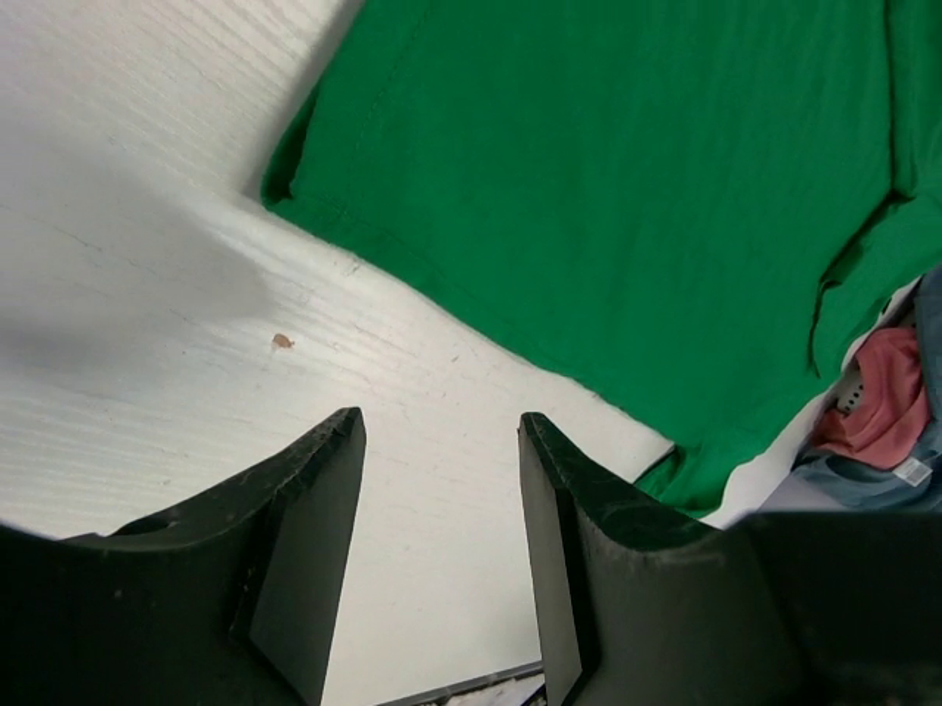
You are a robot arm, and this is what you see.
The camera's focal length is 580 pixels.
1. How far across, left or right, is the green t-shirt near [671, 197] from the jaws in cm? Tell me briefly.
For the green t-shirt: 9.2 centimeters right.
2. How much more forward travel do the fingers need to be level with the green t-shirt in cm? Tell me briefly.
12.0 centimeters ahead.
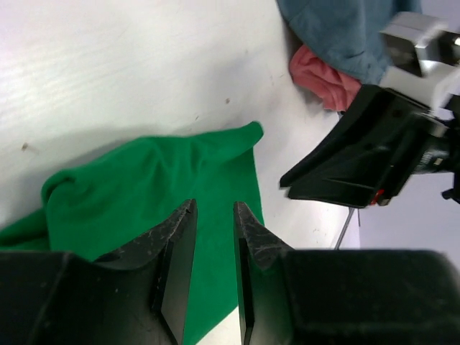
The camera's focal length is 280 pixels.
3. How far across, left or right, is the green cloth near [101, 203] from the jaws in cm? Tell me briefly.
For the green cloth: 7.2 centimeters left.
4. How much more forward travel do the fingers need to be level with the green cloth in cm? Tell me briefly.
1.6 centimeters ahead.
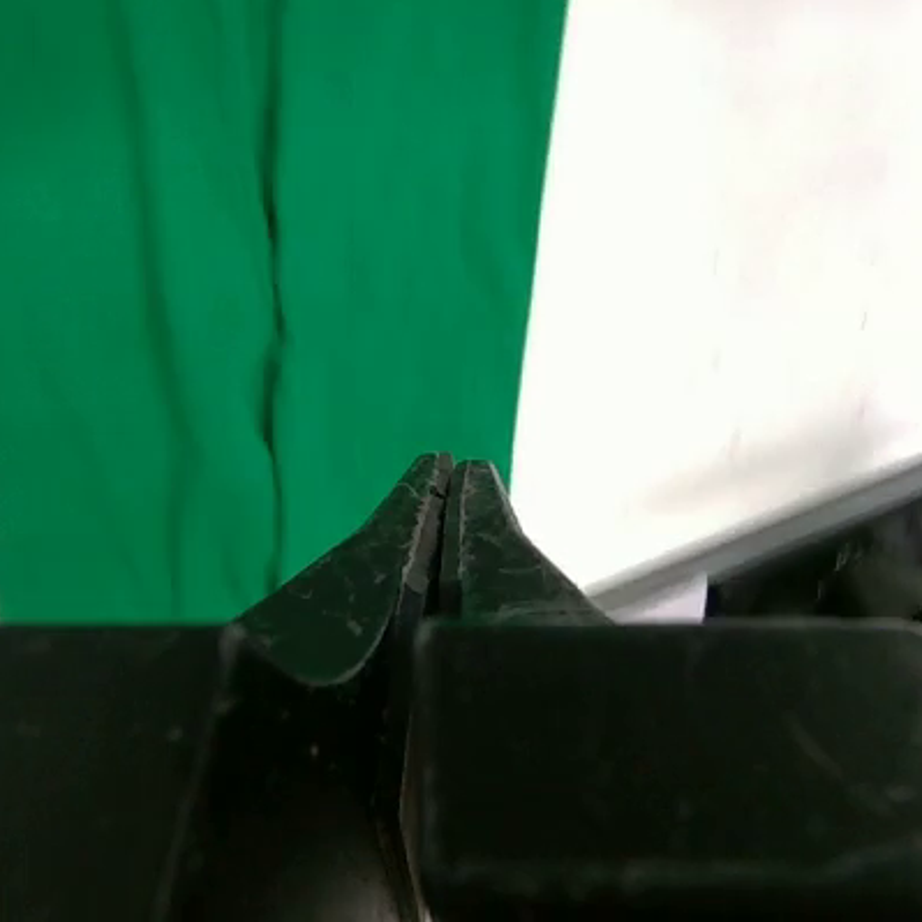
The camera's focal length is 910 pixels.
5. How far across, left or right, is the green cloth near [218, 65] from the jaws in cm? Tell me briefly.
For the green cloth: 7.6 centimeters left.
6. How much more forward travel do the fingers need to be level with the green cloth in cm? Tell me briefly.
16.0 centimeters ahead.
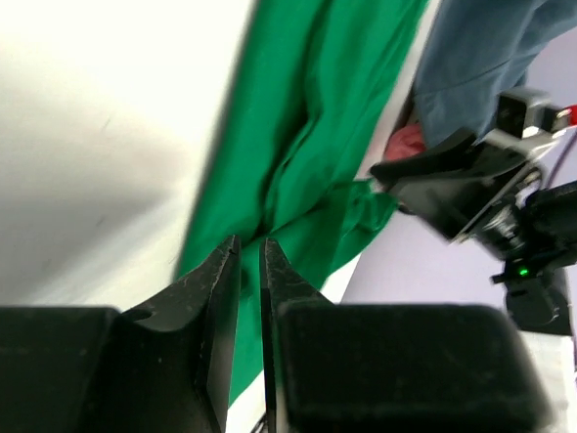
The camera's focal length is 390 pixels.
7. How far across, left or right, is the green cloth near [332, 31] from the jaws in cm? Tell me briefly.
For the green cloth: 3.9 centimeters right.
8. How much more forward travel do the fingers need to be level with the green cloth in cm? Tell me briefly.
10.4 centimeters ahead.
